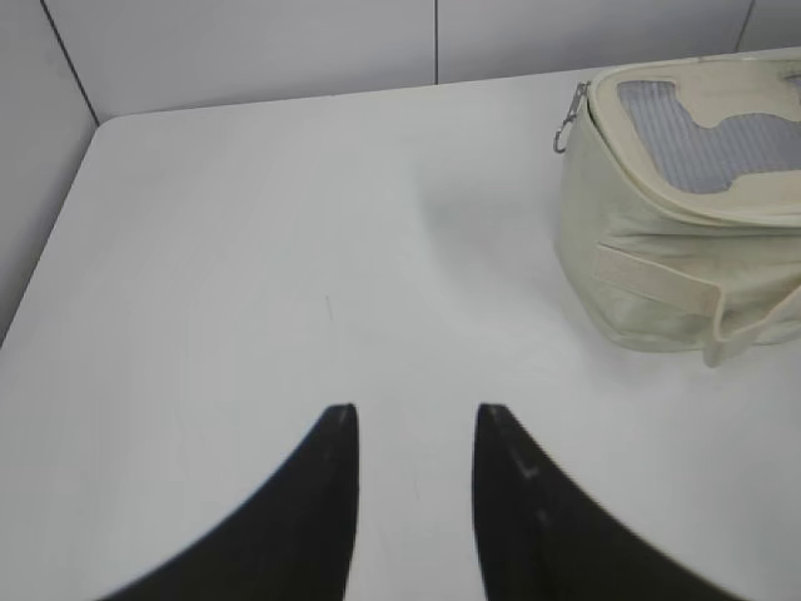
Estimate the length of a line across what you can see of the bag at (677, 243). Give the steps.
True size ≈ 19.6 cm
Opposite edges: (677, 60), (677, 351)
Size in the image = 351 - 60 = 291 px
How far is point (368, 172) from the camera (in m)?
0.609
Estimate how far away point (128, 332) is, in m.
0.476
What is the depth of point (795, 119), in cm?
36.9
